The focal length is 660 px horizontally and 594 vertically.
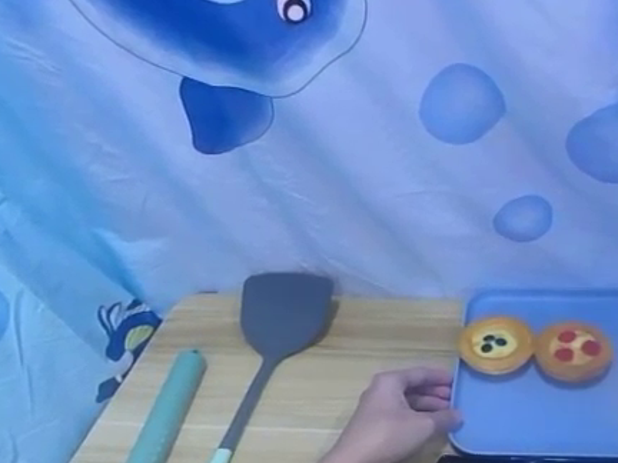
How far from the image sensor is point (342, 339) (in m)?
0.688

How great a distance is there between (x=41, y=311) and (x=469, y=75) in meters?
0.410

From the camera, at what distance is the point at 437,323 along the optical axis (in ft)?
2.248

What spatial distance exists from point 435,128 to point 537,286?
237 millimetres

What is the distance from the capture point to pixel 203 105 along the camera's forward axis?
59.9cm

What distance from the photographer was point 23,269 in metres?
0.633

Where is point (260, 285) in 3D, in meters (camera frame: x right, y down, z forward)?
(-0.045, 0.062, 0.722)

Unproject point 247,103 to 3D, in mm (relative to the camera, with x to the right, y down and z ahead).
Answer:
(-43, -112, 582)

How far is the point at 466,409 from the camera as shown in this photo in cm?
57.1

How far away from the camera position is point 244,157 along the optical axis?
0.630m

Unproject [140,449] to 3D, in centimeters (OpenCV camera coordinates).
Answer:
(-13.6, 20.6, 61.1)

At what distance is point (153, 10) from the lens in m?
0.540

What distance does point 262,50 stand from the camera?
529 millimetres

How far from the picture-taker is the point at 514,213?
0.594m
